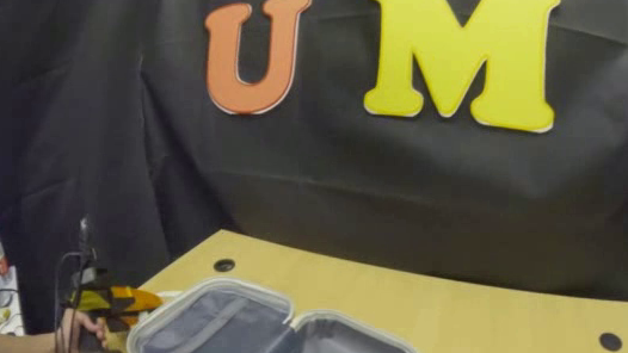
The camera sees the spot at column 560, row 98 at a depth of 598 millimetres.
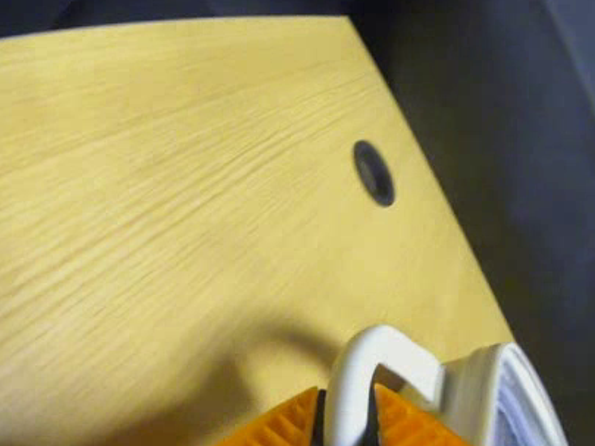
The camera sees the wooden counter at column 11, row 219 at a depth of 99 millimetres.
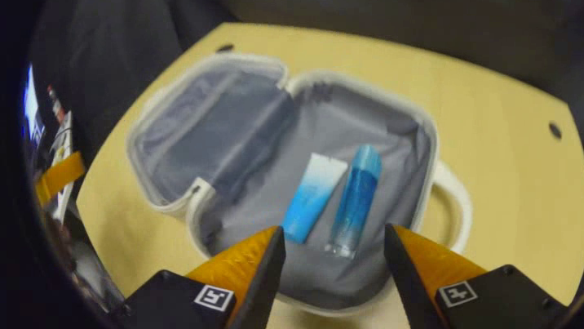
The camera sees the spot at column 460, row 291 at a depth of 70 millimetres.
